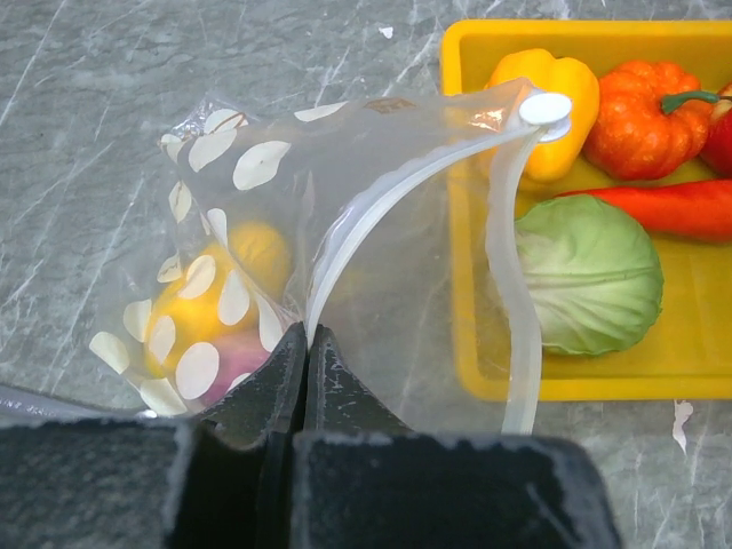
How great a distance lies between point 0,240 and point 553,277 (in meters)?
0.378

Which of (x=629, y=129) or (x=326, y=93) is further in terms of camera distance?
(x=326, y=93)

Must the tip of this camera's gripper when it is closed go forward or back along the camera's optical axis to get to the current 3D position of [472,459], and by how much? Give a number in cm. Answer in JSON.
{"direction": "back", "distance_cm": 11.5}

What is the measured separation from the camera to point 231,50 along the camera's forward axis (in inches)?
15.26

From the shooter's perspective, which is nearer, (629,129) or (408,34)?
(629,129)

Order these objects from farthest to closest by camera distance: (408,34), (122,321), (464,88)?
(408,34) → (464,88) → (122,321)

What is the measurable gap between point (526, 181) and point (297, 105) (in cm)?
18.0

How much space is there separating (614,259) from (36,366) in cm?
37.5

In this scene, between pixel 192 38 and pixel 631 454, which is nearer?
pixel 631 454

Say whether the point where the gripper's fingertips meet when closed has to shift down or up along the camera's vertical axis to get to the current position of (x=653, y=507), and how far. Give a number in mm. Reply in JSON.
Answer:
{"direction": "down", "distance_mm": 135}

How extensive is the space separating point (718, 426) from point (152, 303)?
39.5cm

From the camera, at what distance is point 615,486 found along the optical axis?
334 mm

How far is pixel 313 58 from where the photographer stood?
39.0 cm

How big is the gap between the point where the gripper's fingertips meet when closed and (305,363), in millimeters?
38

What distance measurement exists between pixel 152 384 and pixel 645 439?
32.8cm

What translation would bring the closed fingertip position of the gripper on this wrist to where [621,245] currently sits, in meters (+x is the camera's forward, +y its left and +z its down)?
(0.131, -0.156, -0.034)

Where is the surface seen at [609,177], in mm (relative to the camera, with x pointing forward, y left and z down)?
(376, -180, -72)

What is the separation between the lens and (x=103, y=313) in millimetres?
337

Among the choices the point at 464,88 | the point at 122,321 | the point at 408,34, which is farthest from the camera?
the point at 408,34

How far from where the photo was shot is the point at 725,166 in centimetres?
35.8

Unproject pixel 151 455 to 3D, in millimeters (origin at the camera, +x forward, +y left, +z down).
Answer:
(32, 14, 12)

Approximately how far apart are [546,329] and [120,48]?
38.0cm

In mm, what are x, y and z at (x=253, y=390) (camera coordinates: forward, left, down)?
(91, 21, 22)

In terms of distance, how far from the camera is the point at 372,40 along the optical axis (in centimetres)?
39.6

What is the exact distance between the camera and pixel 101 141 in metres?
0.365

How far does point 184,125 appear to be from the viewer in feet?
1.215

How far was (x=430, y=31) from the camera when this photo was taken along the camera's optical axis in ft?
1.316
